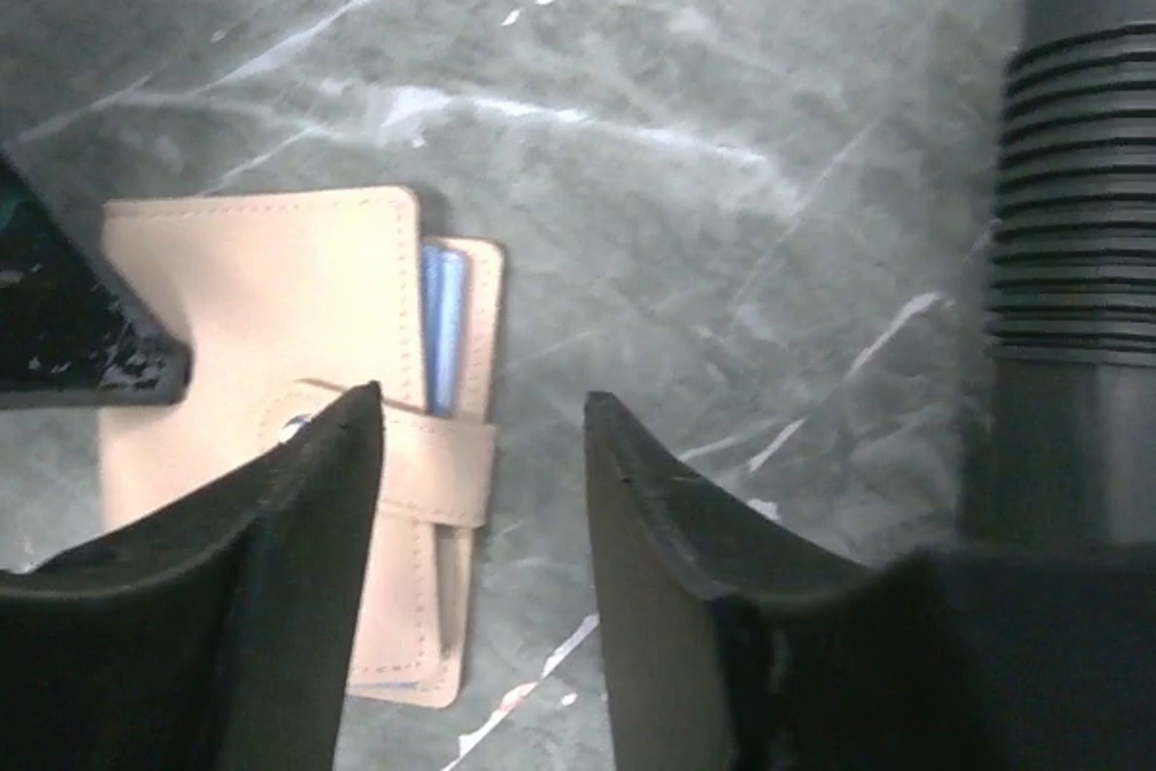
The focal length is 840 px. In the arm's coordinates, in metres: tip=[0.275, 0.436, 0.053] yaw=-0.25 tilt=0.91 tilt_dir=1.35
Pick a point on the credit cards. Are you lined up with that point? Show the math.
Credit cards: pixel (443, 327)
Going straight down, the gripper lands at: (494, 393)
Offset right in the picture: about -0.011 m
Offset up in the picture: about 0.015 m
Picture right, in the arm's axes = (cos(yaw), sin(yaw)) = (cos(-0.25), sin(-0.25)) = (0.969, -0.247)
Picture up, in the arm's axes = (-sin(yaw), cos(yaw)) = (0.247, 0.969)
Move = offset right * picture right + offset up * picture up = -0.011 * (0.969, -0.247) + 0.015 * (0.247, 0.969) = (-0.007, 0.017) m
Goal = tip + move = (0.275, 0.436) + (-0.007, 0.017) = (0.268, 0.453) m
Distance to move = sqrt((-0.007)^2 + 0.017^2) = 0.018 m
Lined up (within 0.02 m)? 0.018 < 0.02, so yes
